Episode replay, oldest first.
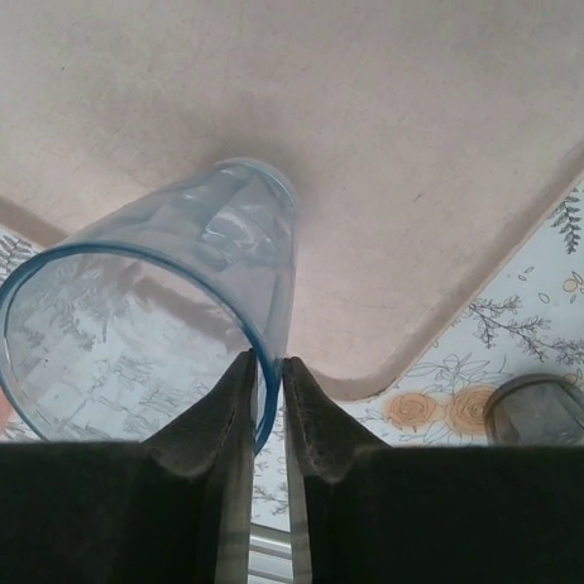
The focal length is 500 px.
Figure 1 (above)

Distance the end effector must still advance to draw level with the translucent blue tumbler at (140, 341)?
2.3 centimeters.

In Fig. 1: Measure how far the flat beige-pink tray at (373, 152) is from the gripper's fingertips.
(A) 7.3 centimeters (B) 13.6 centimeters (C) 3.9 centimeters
B

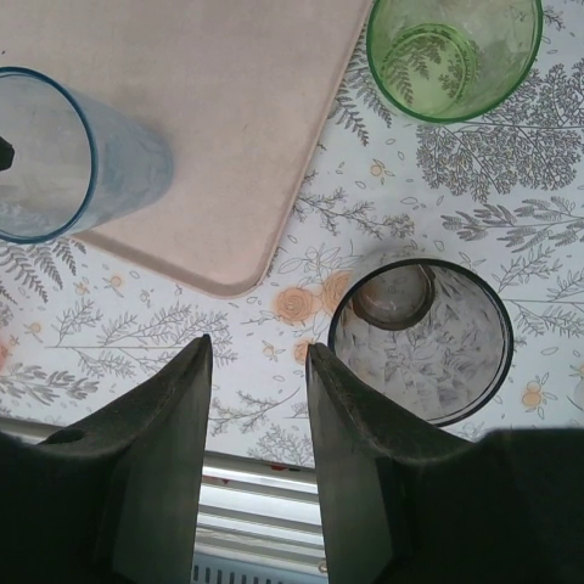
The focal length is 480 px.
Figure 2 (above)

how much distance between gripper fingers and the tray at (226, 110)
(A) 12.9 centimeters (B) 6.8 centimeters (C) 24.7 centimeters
C

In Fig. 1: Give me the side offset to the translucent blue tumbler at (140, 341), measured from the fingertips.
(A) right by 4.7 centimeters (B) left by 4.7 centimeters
B

